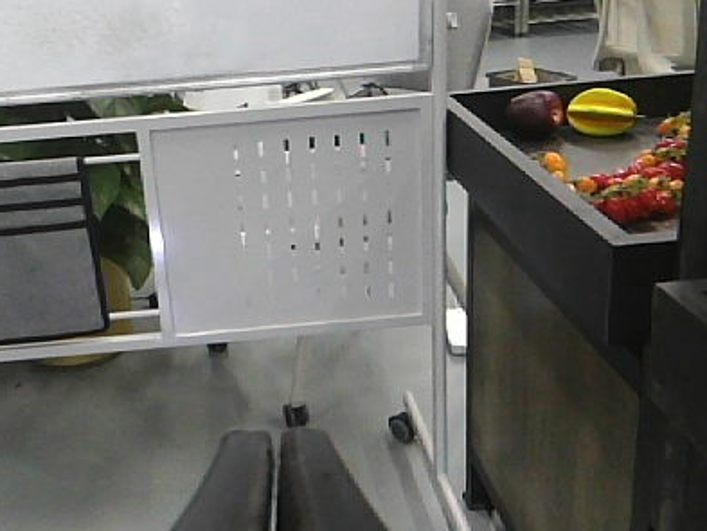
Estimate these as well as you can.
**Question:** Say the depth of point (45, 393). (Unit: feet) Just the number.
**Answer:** 7.0

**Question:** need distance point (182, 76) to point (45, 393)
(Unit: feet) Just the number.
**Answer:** 3.7

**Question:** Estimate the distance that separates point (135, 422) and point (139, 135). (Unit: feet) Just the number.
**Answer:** 2.9

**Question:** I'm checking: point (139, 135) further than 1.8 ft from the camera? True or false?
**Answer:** true

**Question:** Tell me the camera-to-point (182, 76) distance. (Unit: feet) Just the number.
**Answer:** 4.3

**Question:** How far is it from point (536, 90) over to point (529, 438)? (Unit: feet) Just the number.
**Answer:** 1.8

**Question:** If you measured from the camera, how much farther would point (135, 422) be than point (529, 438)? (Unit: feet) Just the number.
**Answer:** 2.3

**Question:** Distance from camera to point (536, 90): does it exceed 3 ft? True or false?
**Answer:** true

